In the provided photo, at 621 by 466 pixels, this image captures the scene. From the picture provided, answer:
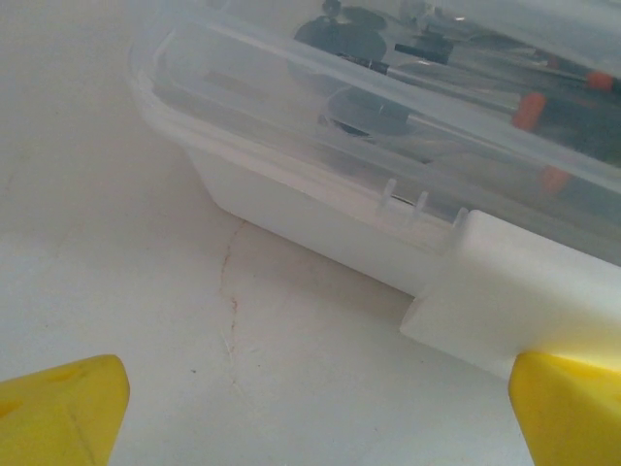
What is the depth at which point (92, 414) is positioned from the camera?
8.2 cm

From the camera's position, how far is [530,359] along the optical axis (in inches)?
3.40

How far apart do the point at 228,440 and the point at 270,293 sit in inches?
2.26

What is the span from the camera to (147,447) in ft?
0.46

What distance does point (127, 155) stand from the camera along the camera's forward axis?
190 mm

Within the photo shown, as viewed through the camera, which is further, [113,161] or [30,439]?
[113,161]

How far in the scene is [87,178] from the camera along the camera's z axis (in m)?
0.18

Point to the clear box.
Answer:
(291, 204)

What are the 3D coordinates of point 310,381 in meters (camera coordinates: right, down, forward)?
(0.000, 0.058, 0.150)

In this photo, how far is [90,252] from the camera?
170 millimetres

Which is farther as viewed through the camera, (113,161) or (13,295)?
(113,161)

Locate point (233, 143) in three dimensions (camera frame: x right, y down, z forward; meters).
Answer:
(-0.023, -0.027, 0.115)

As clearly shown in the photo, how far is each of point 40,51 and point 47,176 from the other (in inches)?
3.40

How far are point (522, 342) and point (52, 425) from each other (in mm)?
101

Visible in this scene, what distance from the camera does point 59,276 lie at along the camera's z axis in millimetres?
165

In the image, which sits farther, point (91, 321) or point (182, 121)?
point (91, 321)

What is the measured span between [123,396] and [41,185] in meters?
0.14

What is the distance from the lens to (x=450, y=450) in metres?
0.14
